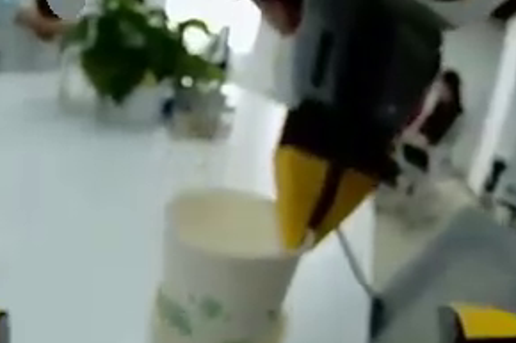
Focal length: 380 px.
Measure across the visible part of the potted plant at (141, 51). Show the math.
True size ~ 29.8 cm
Opposite edges: (87, 79), (202, 21)
Size in the image = sqrt((202 - 87)**2 + (79 - 21)**2) = 129 px
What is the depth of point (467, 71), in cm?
431.2
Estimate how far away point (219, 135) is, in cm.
93.8
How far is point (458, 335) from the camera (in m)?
0.08
